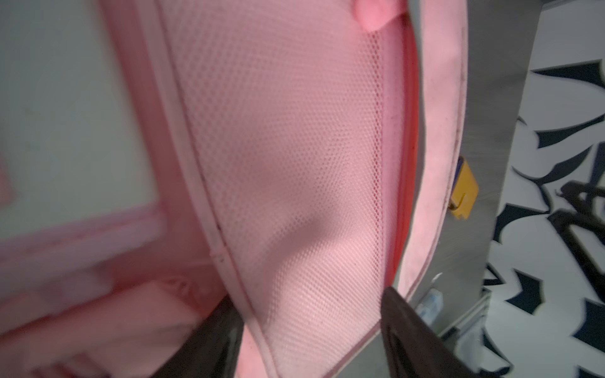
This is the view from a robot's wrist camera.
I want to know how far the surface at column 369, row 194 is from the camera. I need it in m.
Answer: Measured from the camera, the surface at column 369, row 194 is 0.107 m away.
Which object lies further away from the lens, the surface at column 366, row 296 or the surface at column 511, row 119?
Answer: Checking the surface at column 366, row 296 against the surface at column 511, row 119, the farther from the camera turns out to be the surface at column 511, row 119.
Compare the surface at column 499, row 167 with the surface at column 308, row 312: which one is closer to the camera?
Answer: Of the surface at column 499, row 167 and the surface at column 308, row 312, the one in front from the camera's view is the surface at column 308, row 312.
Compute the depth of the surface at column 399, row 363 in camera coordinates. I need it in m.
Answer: The depth of the surface at column 399, row 363 is 0.079 m.
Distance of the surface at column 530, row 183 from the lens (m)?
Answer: The distance between the camera and the surface at column 530, row 183 comes out to 0.553 m.
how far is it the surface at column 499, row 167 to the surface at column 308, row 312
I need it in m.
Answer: The distance from the surface at column 499, row 167 to the surface at column 308, row 312 is 0.620 m.
